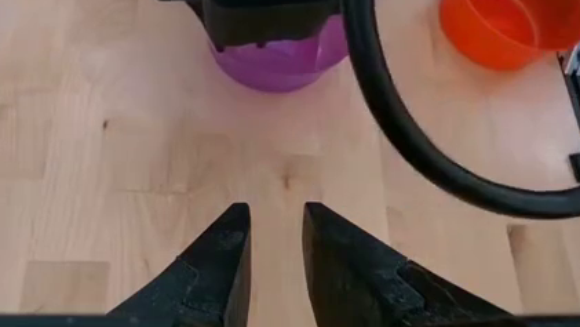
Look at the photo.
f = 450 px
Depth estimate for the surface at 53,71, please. 30.0 centimeters.
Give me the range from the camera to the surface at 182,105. 31.6 centimeters.
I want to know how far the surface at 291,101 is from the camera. 34.1 centimeters.
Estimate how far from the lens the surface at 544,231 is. 35.9 centimeters.
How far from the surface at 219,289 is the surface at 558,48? 41.1 centimeters.
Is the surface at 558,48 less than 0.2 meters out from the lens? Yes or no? No.
